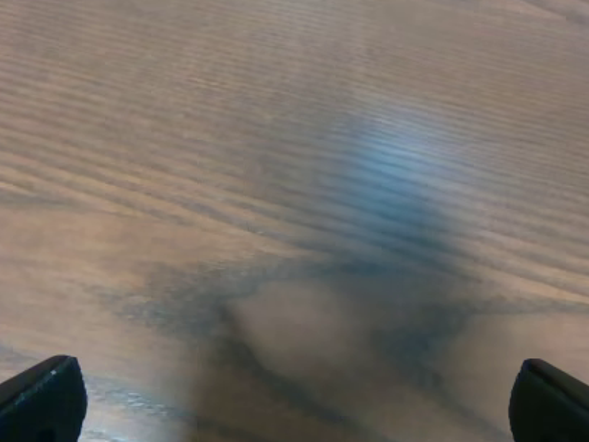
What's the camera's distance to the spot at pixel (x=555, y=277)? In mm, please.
About 214 millimetres from the camera.

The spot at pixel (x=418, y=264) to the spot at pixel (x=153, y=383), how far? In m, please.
roughly 0.123 metres

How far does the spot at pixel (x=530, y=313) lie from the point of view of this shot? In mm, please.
Roughly 206 millimetres.

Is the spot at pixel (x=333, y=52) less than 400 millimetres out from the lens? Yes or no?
yes

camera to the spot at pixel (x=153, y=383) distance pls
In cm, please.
Its depth is about 18.3 centimetres.

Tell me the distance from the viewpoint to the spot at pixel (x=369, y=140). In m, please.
0.237 metres.

